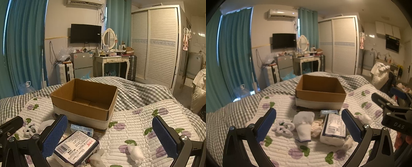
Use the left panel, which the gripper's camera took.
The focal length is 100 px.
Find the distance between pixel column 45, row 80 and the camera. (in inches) It's roughly 75.8 inches from the lens.
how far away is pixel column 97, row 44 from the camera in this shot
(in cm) It's roughly 227.1 centimeters from the lens.
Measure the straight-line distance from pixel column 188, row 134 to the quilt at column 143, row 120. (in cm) My estimate is 19.7 centimeters.
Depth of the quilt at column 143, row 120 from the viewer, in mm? Depth: 369 millimeters.
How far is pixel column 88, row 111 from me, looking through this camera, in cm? Approximately 30.3 centimeters.
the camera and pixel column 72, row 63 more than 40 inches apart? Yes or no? yes
